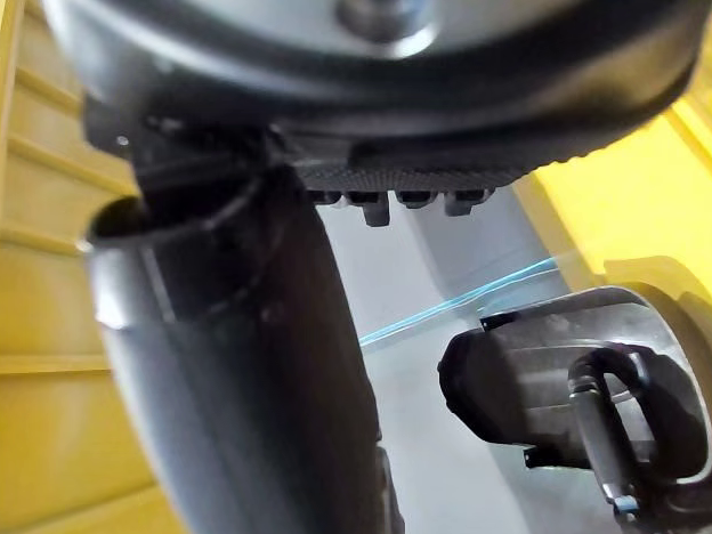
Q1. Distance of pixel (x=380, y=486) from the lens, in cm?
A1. 7.7

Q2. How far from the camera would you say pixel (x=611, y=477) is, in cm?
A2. 21.8

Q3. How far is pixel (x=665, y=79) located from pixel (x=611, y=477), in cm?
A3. 26.5

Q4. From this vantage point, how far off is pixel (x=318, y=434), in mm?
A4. 59

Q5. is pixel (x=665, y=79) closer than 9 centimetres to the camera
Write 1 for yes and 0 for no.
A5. 1

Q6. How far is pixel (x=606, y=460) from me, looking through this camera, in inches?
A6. 8.8

